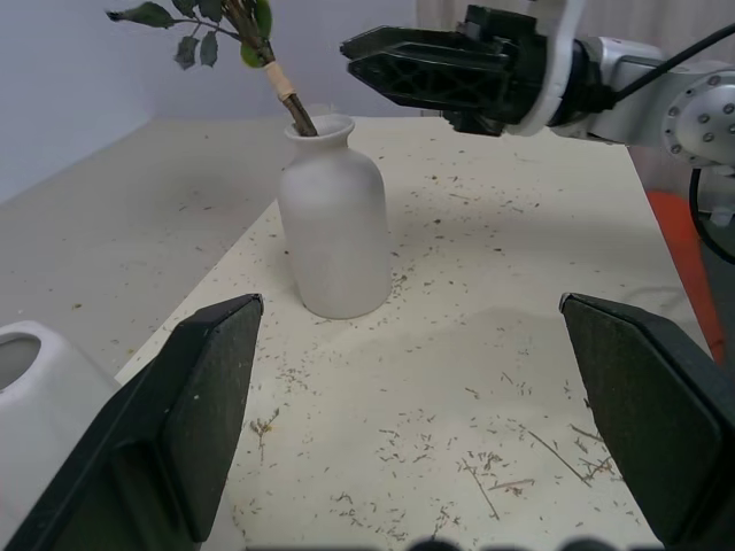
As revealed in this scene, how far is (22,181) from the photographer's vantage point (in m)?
0.608

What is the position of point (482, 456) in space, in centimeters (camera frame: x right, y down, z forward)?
(6.1, 9.4, 23.9)

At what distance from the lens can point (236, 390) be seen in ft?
0.278

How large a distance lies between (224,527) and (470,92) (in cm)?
23.4

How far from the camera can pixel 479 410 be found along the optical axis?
10.31 inches

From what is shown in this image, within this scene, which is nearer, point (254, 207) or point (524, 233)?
point (524, 233)

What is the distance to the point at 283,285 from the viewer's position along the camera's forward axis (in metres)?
0.381

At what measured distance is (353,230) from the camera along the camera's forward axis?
29.6cm

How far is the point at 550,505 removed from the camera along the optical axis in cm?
21.4

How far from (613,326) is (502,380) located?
0.675ft

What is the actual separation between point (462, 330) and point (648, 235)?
20.1cm

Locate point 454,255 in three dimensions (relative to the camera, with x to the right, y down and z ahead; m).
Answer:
(0.075, -0.021, 0.391)

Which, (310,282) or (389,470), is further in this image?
(310,282)

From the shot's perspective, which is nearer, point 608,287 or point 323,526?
point 323,526

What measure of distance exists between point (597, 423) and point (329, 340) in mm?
246

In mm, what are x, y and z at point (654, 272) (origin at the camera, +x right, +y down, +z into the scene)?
(220, -6, 343)

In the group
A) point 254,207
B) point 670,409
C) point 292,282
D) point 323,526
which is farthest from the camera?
point 254,207

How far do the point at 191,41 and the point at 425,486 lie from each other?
31.4 cm

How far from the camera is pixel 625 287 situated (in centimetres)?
33.3

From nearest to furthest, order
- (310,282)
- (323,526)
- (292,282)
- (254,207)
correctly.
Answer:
(323,526) < (310,282) < (292,282) < (254,207)

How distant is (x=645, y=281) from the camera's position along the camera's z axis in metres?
0.336

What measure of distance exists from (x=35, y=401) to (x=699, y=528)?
0.491 feet

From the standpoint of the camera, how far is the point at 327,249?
299 millimetres
